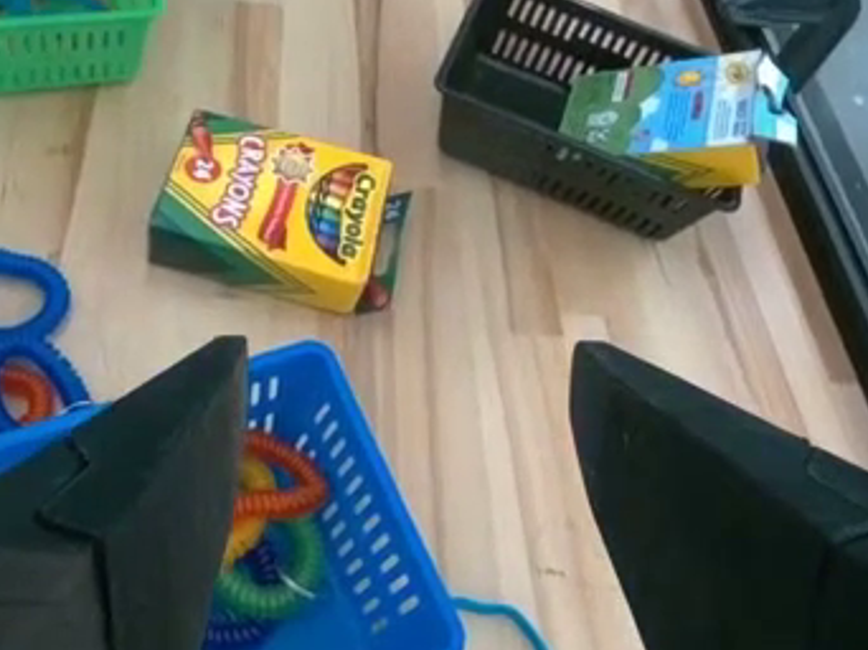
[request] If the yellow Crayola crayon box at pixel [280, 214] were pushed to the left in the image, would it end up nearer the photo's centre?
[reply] No.
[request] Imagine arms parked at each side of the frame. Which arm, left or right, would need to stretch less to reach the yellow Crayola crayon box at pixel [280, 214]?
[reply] Left.
